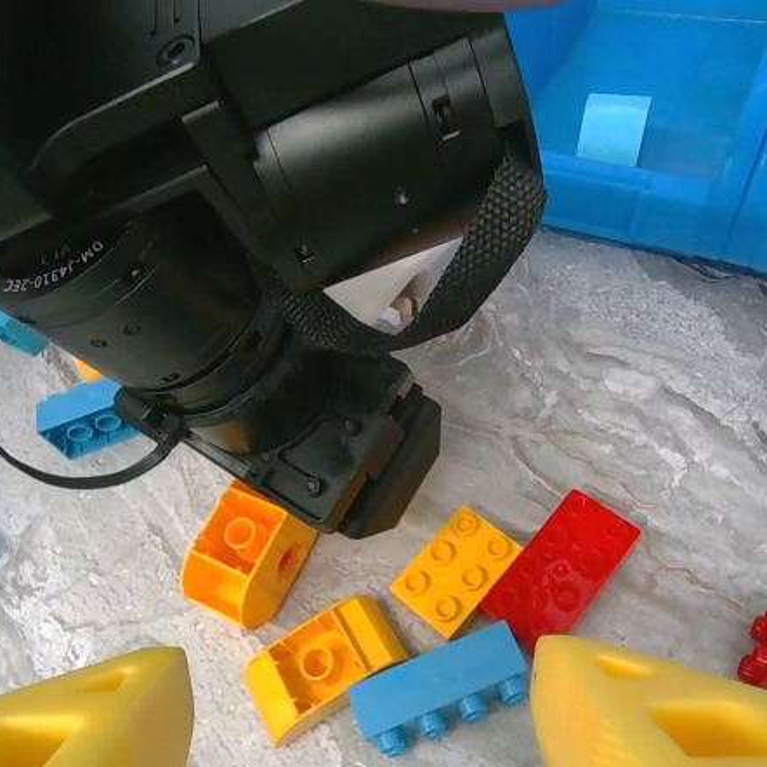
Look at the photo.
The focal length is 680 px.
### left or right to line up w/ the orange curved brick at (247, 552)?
left

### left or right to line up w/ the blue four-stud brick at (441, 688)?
right

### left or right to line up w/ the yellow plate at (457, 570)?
right

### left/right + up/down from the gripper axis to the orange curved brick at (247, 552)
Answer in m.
left 0.044 m; down 0.096 m

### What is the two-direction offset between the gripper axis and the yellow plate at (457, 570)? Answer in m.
right 0.041 m; down 0.100 m

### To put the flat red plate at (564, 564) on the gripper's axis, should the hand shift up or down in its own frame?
down

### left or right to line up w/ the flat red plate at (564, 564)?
right

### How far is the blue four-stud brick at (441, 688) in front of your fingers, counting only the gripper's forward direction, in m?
about 0.106 m

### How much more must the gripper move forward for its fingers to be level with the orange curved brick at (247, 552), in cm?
about 15.8 cm

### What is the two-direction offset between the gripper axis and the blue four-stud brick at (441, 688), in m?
right 0.031 m; down 0.117 m

